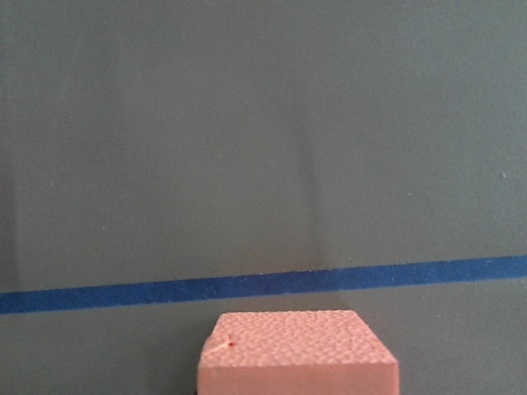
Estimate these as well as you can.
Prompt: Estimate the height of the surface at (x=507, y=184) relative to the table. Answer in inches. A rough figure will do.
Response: 0

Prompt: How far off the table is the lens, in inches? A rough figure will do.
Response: 7

